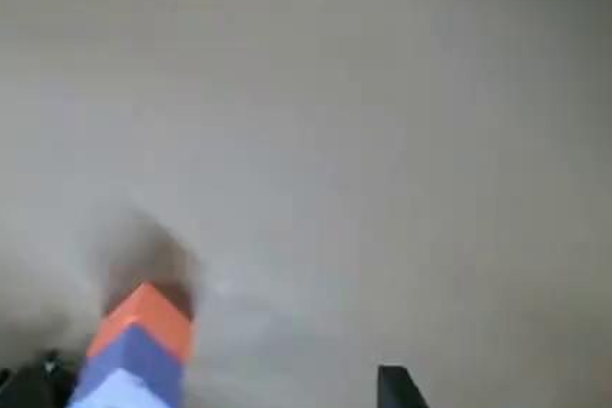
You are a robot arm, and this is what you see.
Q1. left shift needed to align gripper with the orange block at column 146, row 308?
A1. yes

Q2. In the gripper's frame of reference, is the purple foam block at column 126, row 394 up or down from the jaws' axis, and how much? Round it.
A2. Move the gripper 14 cm down.

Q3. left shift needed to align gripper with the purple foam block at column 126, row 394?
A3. yes

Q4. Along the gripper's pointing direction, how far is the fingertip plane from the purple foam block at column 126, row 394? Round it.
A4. 24 cm or so.

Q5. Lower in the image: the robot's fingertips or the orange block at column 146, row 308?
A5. The robot's fingertips are lower in the image.

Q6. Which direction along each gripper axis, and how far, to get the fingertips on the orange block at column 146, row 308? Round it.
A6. Shift 8 cm left, 10 cm down and 32 cm forward.

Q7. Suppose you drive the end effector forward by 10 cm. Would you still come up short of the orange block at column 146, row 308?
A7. yes

